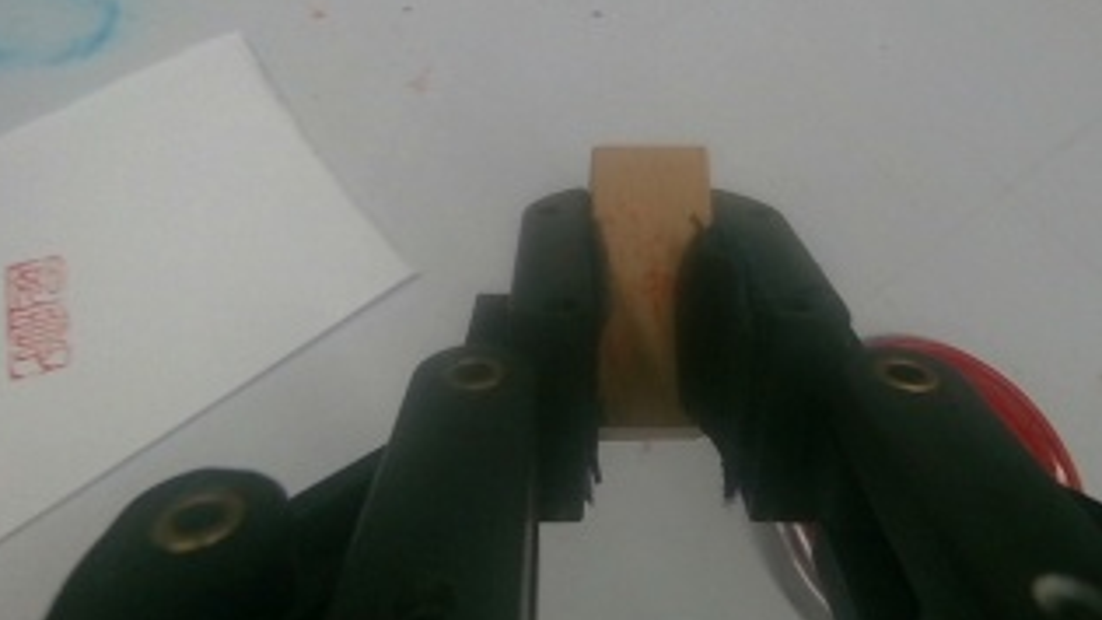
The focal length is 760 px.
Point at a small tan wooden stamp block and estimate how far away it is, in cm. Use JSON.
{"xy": [648, 274], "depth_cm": 10.1}
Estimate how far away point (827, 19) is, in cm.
28.8
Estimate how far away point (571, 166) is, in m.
0.24
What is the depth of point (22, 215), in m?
0.20
